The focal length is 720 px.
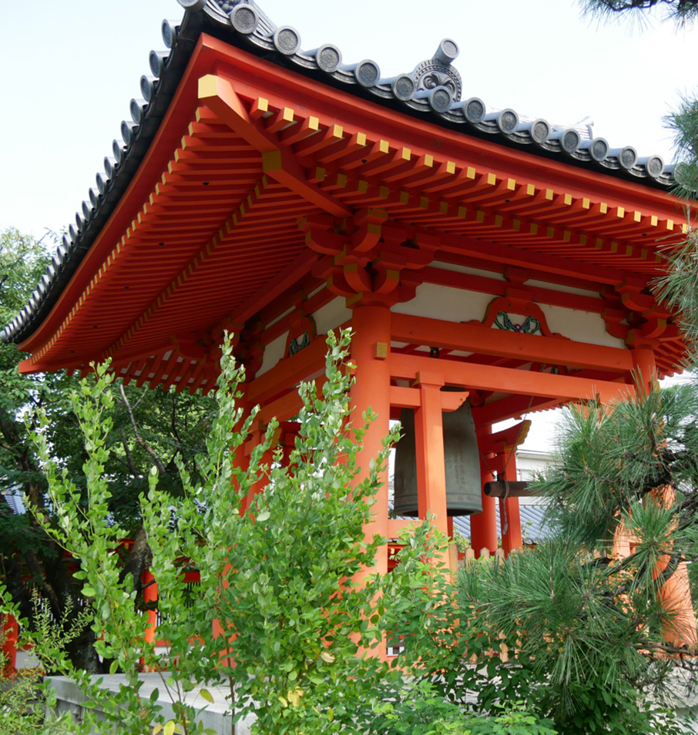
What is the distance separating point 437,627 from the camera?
2.84 metres

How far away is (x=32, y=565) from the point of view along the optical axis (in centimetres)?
883

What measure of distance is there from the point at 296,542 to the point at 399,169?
2.22 meters

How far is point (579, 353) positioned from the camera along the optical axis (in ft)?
17.5

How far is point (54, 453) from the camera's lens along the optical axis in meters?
9.62

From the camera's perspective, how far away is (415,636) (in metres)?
2.67

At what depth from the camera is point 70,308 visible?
5.60 m

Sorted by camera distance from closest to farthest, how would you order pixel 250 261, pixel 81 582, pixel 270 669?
pixel 270 669 < pixel 250 261 < pixel 81 582

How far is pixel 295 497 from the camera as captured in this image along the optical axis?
2.19 meters

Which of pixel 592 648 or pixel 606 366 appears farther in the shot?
pixel 606 366

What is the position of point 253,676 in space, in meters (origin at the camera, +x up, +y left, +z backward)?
(-0.99, 0.30, -2.30)

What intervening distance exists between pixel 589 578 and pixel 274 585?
105 centimetres

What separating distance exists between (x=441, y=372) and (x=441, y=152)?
61.5 inches

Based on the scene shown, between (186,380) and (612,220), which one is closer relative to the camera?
(612,220)

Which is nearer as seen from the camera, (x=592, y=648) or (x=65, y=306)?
(x=592, y=648)

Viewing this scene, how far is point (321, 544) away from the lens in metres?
2.24

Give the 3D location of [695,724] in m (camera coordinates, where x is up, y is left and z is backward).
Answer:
(-1.78, -1.73, -3.60)

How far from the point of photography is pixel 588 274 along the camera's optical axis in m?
5.11

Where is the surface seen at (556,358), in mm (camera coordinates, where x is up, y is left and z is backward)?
(65, -1514, -5238)

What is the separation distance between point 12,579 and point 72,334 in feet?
16.2

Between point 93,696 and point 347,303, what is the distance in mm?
2874

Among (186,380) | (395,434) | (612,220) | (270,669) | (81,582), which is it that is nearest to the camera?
(270,669)

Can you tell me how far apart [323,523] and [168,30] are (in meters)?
2.24
